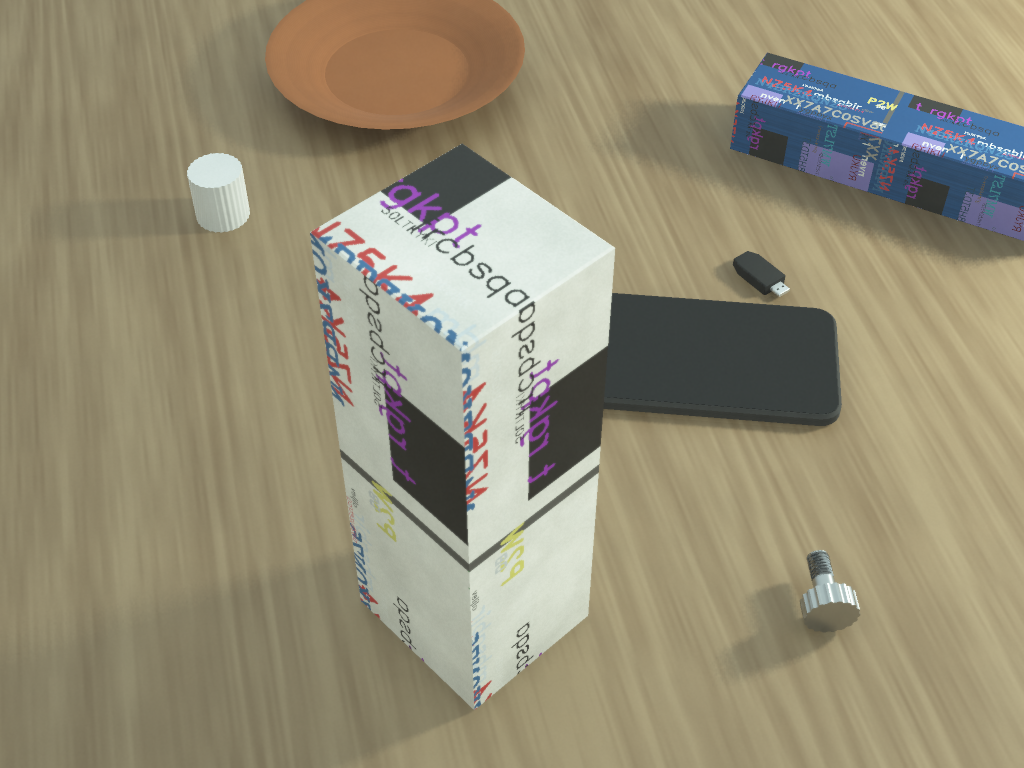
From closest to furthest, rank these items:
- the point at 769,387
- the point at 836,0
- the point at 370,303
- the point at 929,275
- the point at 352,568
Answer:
the point at 370,303
the point at 352,568
the point at 769,387
the point at 929,275
the point at 836,0

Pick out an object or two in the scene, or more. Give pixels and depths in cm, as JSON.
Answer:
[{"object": "cap", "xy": [218, 192], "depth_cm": 76.7}, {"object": "plate", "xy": [394, 59], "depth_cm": 88.9}]

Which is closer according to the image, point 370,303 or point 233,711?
point 370,303

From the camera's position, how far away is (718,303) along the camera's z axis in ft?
2.427

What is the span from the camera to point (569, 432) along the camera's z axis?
0.512 m

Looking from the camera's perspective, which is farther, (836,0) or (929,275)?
(836,0)

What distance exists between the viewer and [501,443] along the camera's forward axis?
0.481m

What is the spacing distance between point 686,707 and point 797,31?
495 millimetres

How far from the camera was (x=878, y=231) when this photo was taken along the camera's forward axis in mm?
789

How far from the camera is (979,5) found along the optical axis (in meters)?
0.936

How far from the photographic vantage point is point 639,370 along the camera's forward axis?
2.324ft

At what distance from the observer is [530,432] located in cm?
49.1

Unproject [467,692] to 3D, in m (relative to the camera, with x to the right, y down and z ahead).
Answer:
(-0.018, 0.126, 0.586)

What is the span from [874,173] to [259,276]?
1.127 ft

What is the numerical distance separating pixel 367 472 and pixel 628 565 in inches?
6.04

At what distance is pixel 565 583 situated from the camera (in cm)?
58.5

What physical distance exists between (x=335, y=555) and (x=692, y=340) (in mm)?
212

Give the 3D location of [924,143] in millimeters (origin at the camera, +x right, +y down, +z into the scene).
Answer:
(224, -130, 778)
